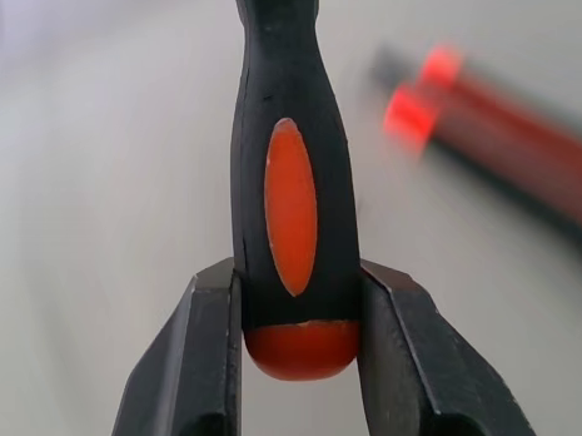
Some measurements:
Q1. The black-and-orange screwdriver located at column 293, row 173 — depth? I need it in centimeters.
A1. 8.4 cm

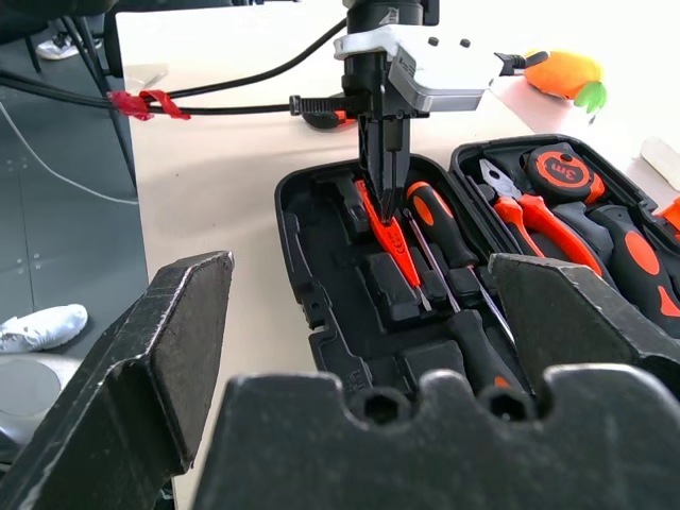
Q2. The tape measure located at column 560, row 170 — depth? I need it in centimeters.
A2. 33.9 cm

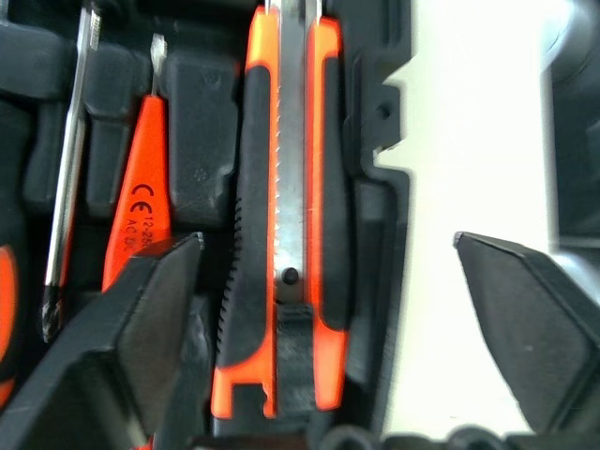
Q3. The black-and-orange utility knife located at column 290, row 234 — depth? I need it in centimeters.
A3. 11.2 cm

